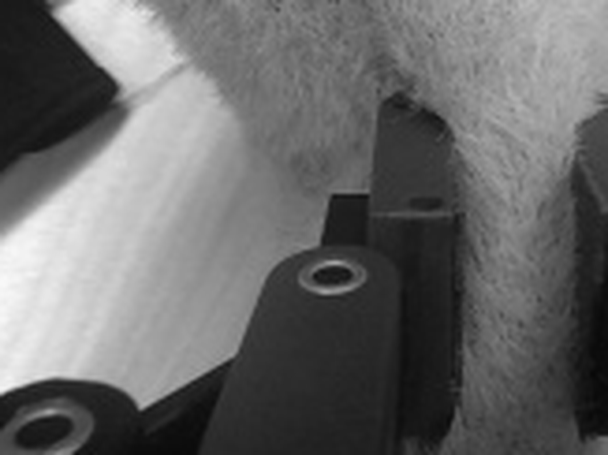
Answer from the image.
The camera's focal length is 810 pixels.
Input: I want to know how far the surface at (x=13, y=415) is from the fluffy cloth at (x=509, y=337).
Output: 0.049 m.
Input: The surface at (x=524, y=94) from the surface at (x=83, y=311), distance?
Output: 0.127 m.
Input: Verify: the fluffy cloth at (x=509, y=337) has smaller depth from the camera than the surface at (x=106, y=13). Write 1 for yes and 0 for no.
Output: 1
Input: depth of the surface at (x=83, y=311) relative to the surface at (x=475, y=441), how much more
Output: 0.103 m.
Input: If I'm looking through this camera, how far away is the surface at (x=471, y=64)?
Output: 0.095 m.
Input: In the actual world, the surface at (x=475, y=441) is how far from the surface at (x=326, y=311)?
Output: 0.028 m.
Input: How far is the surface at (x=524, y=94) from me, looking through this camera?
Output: 0.093 m.
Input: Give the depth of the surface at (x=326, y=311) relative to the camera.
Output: 0.073 m.
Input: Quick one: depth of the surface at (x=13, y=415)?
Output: 0.067 m.
